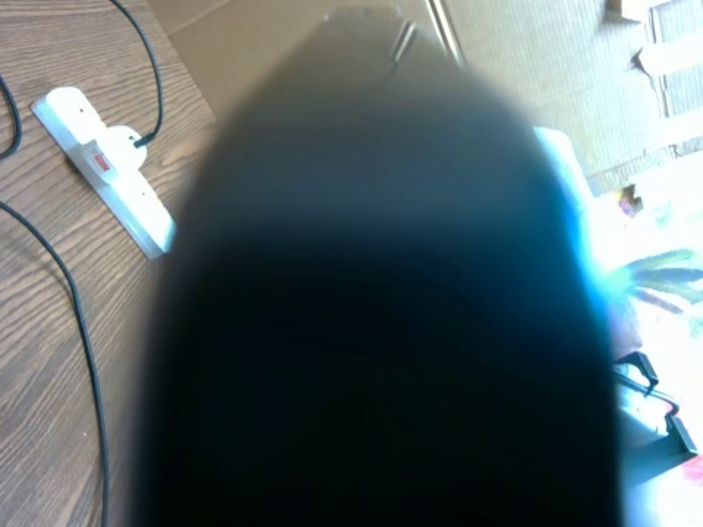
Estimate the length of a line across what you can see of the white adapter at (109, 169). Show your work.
Real span ~ 6.4 cm
Edges: (91, 184), (137, 147)
Span in the image = sqrt((137 - 91)**2 + (184 - 147)**2) = 59 px
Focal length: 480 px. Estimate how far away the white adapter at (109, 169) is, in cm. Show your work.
Distance = focal length * real span / span in the image = 480 * 6.4 / 59 = 52.1 cm
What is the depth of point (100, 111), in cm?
57.9
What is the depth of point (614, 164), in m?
0.92
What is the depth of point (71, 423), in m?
0.40
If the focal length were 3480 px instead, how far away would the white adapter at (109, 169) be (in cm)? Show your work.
Distance = focal length * real span / span in the image = 3480 * 6.4 / 59 = 377.5 cm
